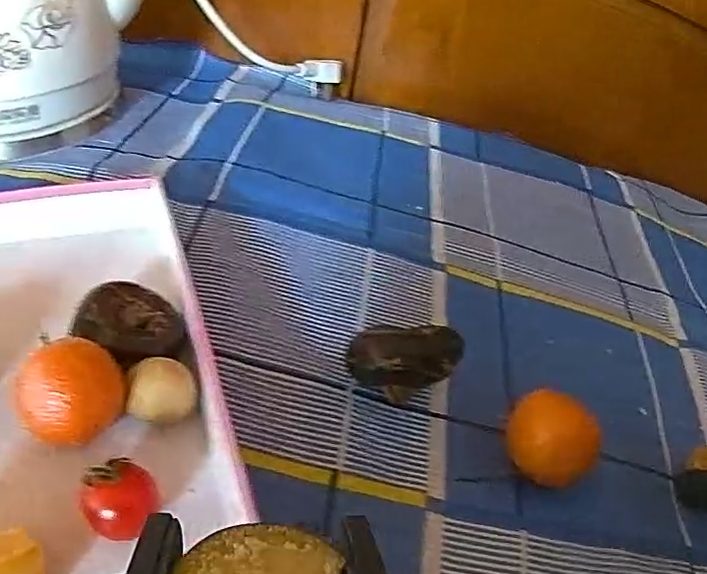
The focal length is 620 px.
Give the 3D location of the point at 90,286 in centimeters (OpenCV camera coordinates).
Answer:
(-12.4, -0.2, 27.2)

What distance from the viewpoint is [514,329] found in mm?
327

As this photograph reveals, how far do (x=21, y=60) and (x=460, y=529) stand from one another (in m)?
0.35

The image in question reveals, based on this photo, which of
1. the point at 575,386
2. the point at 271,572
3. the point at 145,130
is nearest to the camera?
the point at 271,572

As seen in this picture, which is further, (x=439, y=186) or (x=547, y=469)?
(x=439, y=186)

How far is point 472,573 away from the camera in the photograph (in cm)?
20.8

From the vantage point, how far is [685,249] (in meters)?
0.46

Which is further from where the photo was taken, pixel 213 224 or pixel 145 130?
pixel 145 130

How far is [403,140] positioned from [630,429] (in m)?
0.28

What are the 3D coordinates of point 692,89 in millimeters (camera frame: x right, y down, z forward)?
(326, -194, 499)

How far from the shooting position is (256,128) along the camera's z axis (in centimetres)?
43.3

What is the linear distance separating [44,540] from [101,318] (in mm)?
90

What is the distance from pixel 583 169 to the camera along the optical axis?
0.51 metres

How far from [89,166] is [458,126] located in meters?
0.31

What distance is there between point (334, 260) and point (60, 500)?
0.19 m

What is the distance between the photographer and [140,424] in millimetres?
219

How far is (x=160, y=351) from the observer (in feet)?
0.74

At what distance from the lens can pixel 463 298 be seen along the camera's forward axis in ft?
1.10

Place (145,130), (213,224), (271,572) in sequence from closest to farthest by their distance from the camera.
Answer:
(271,572), (213,224), (145,130)

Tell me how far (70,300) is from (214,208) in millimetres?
108

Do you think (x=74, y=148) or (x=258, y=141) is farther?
(x=258, y=141)

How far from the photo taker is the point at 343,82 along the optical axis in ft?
1.75

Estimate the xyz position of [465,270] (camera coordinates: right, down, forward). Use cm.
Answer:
(6.6, -1.1, 35.7)
